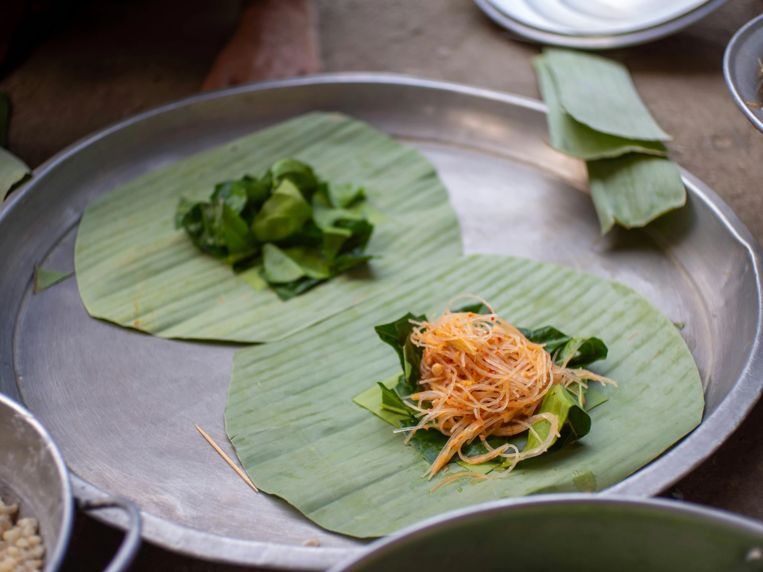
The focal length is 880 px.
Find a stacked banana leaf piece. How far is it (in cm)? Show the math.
Pixel: (609, 136)
Edges: (555, 48), (657, 216)
Size in pixels = √((657 - 555)² + (216 - 48)²) = 197 px
Physical size ≈ 13.9 cm
Distance from the camera = focal length · physical size / size in pixels = 880 · 13.9 / 197 = 62.1 cm
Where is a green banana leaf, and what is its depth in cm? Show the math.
Pixel: (382, 468)
Edges: (229, 434), (690, 354)
Size in pixels = √((690 - 229)² + (434 - 354)²) = 468 px
Physical size ≈ 26.3 cm
Distance from the camera = focal length · physical size / size in pixels = 880 · 26.3 / 468 = 49.5 cm
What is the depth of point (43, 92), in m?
0.82
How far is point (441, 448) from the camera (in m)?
0.46
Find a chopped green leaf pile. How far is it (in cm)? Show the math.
Pixel: (281, 226)
Edges: (175, 219), (370, 234)
Size in pixels = √((370 - 175)² + (234 - 219)²) = 196 px
Physical size ≈ 13.2 cm
Distance from the camera = focal length · physical size / size in pixels = 880 · 13.2 / 196 = 59.3 cm
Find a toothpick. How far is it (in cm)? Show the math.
Pixel: (228, 460)
Edges: (195, 423), (258, 492)
Size in pixels = √((258 - 195)² + (492 - 423)²) = 93 px
Physical size ≈ 5.0 cm
Distance from the camera = focal length · physical size / size in pixels = 880 · 5.0 / 93 = 47.3 cm
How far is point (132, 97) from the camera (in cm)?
82.3
